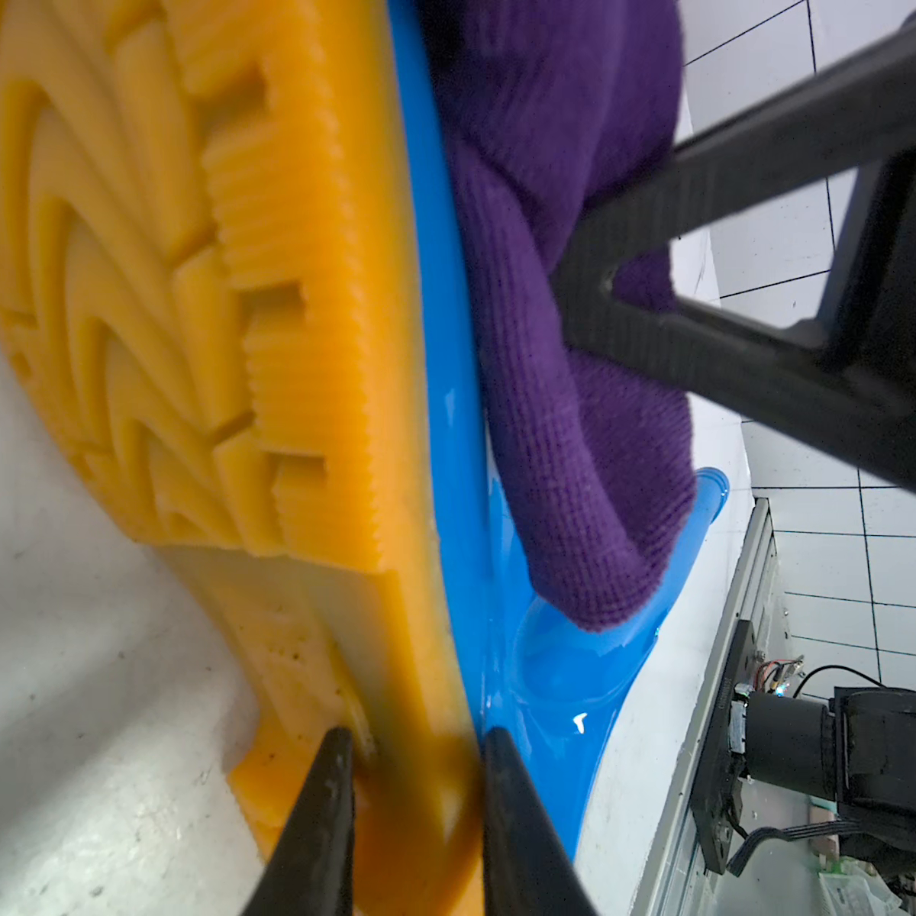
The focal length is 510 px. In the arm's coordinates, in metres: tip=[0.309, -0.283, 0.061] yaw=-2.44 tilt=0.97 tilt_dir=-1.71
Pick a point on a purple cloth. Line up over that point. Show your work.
Purple cloth: pixel (517, 49)
Spot straight below the gripper: (271, 697)
Offset right in the picture ≈ -0.027 m (measured parallel to the ground, though from here the point appears right of the landing spot)
Offset up in the picture ≈ 0.088 m
Picture right, in the arm's axes = (cos(yaw), sin(yaw)) = (cos(-2.44), sin(-2.44)) = (-0.764, -0.645)
Picture up, in the arm's axes = (-sin(yaw), cos(yaw)) = (0.645, -0.764)
Move = offset right * picture right + offset up * picture up = -0.027 * (-0.764, -0.645) + 0.088 * (0.645, -0.764) = (0.077, -0.050) m
New position = tip + move = (0.309, -0.283) + (0.077, -0.050) = (0.386, -0.333) m
Length of the move = sqrt(0.077^2 + (-0.050)^2) = 0.092 m
Lined up before moving (within 0.02 m)? 0.092 >= 0.02, so no
